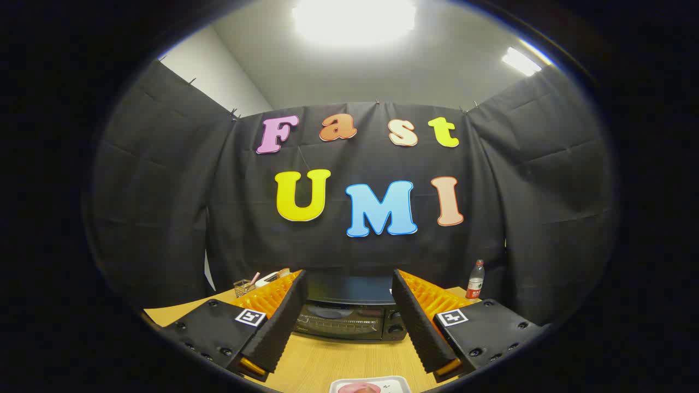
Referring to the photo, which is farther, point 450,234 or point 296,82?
point 296,82

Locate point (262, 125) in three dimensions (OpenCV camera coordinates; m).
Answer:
(-0.681, -0.631, 1.059)

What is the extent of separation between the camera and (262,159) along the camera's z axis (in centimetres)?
96.6

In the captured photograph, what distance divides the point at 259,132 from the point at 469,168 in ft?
4.750

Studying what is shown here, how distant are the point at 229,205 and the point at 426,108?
1.571 metres

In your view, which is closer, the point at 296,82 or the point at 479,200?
the point at 479,200

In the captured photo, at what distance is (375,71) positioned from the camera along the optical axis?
1.301 m

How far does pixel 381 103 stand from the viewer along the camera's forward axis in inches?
43.73

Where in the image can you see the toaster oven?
[349, 314]

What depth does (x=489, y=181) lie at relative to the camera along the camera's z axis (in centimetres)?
83.9

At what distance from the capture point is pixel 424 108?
1098 mm

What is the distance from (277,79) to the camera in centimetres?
137.5

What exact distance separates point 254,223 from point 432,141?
121.2 centimetres

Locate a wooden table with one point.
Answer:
[338,365]

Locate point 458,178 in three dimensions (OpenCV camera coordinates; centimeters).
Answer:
(61.6, -14.5, 90.6)

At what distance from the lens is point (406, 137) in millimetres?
1010

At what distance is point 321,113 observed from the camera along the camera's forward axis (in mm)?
1079

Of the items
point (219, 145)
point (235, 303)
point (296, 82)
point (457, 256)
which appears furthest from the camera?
point (296, 82)

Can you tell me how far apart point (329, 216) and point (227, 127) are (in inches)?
46.64
